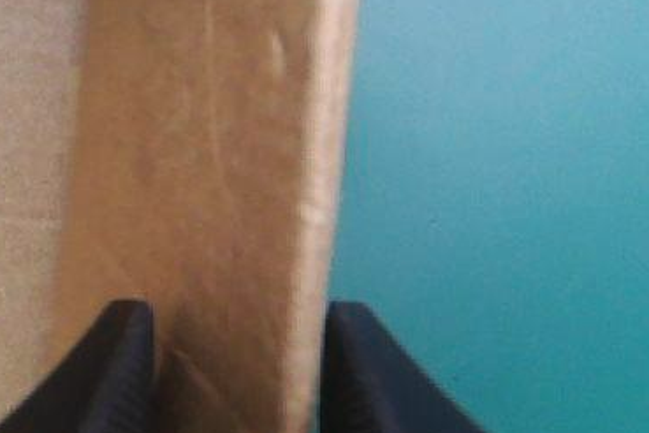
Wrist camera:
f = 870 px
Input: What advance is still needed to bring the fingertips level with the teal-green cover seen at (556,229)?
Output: 74 mm
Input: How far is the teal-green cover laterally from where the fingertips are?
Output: right by 72 mm
